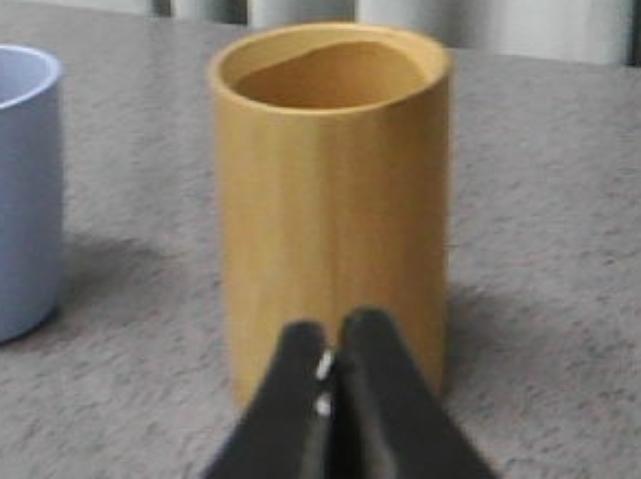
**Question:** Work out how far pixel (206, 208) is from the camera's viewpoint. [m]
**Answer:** Around 0.535 metres.

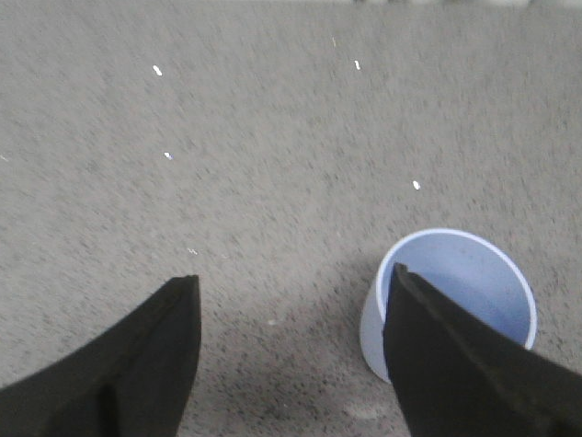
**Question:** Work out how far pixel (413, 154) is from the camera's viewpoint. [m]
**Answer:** Around 0.402 metres.

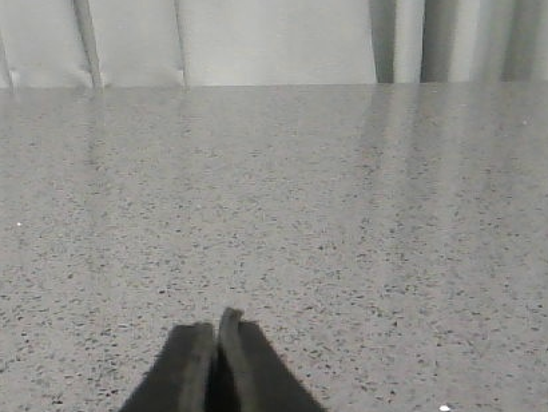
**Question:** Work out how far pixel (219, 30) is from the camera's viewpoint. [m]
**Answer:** Around 0.666 metres.

